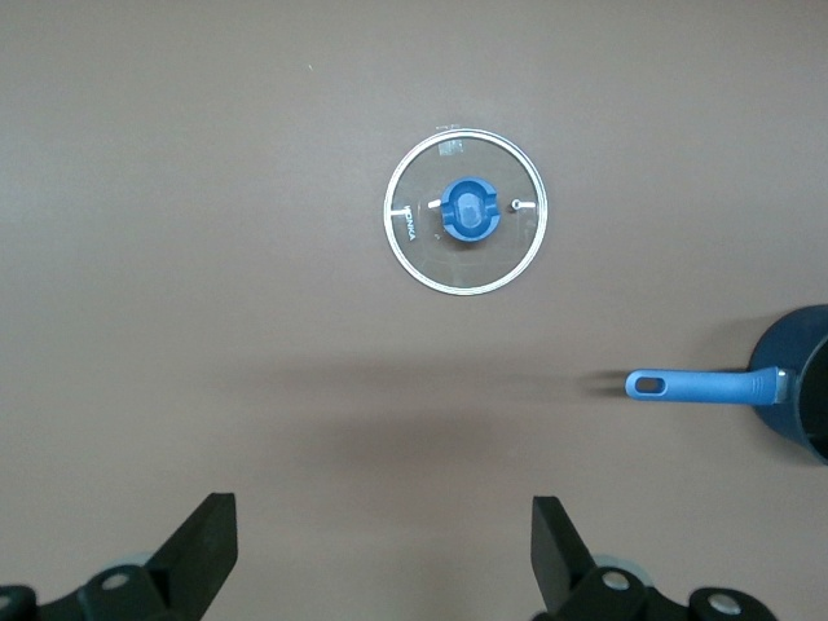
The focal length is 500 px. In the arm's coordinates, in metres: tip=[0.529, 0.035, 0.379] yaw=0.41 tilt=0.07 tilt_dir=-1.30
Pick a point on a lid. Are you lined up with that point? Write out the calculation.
Lid: pixel (463, 216)
Spot straight below the gripper: (412, 317)
Offset right in the image ≈ 0.053 m
Offset up in the image ≈ 0.105 m
Image right, in the arm's axes = (cos(yaw), sin(yaw)) = (cos(0.41), sin(0.41)) = (0.917, 0.399)
Image up, in the arm's axes = (-sin(yaw), cos(yaw)) = (-0.399, 0.917)
Move = offset right * image right + offset up * image up = 0.053 * (0.917, 0.399) + 0.105 * (-0.399, 0.917) = (0.007, 0.117) m
New position = tip + move = (0.529, 0.035) + (0.007, 0.117) = (0.536, 0.152) m
Distance to move = sqrt(0.007^2 + 0.117^2) = 0.117 m
Lined up (within 0.02 m)? 0.117 >= 0.02, so no
